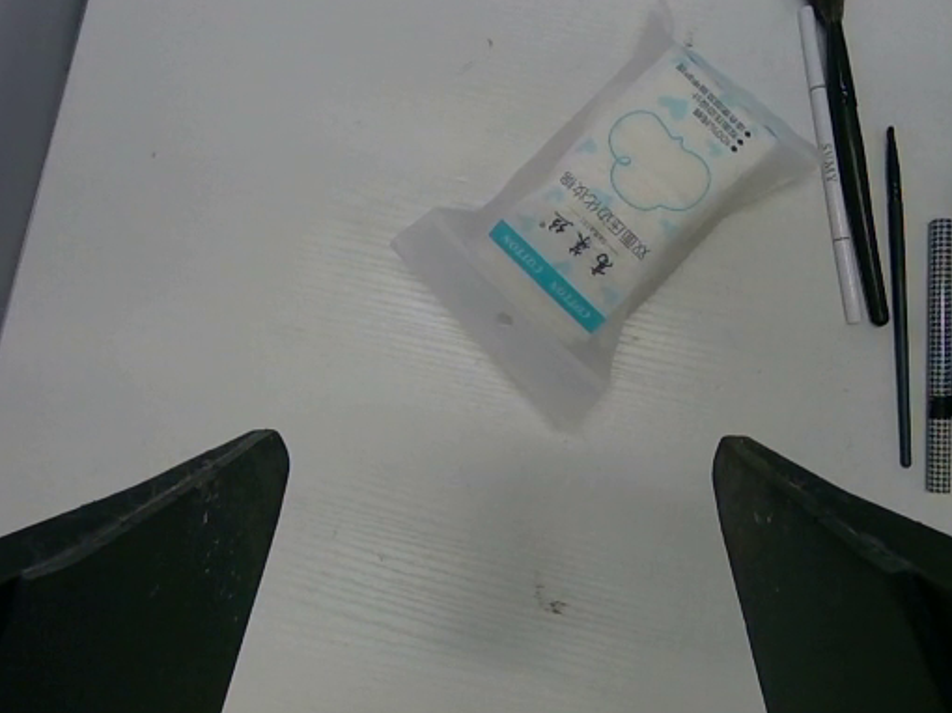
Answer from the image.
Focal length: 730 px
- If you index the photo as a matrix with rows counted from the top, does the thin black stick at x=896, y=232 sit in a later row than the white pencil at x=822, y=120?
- yes
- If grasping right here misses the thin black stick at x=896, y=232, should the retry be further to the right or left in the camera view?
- right
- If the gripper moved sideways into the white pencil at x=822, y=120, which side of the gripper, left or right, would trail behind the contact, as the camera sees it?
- left
